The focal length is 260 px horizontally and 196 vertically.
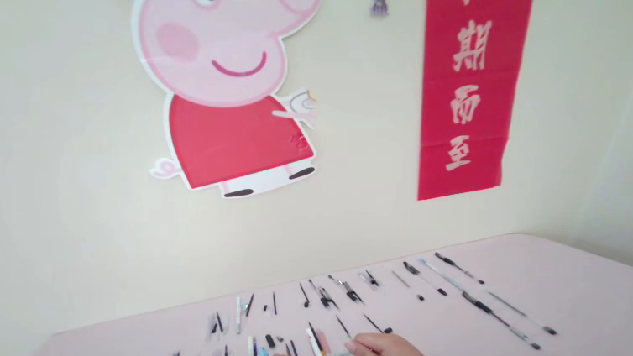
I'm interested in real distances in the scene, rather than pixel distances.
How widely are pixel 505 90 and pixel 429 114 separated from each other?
6.50 inches

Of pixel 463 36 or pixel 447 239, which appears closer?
pixel 463 36

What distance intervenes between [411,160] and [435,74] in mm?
198

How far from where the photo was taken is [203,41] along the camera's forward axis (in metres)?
0.419

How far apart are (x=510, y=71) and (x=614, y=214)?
57.7 cm

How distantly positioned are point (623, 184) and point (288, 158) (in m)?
0.849

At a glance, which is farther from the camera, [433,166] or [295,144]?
[433,166]

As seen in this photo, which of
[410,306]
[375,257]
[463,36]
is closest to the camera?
[410,306]

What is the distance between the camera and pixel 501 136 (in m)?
0.641

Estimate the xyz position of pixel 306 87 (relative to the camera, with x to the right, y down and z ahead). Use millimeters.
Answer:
(-20, -191, 487)

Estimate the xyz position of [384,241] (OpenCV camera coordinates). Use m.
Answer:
(0.169, 0.211, 0.641)

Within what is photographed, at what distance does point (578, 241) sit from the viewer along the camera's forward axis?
75.2 cm

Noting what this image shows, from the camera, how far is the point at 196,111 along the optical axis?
43.7 cm

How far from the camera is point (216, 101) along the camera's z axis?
43.9cm

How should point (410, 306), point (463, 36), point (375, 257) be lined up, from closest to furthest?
point (410, 306), point (463, 36), point (375, 257)

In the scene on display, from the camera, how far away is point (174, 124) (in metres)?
0.436

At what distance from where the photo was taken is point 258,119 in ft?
1.534

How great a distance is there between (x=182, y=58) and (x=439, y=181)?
56.1cm

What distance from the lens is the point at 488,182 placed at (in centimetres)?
67.2

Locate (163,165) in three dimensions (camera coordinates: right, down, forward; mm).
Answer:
(-260, -28, 443)

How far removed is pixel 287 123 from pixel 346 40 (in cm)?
18.4

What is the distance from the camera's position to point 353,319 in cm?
43.9
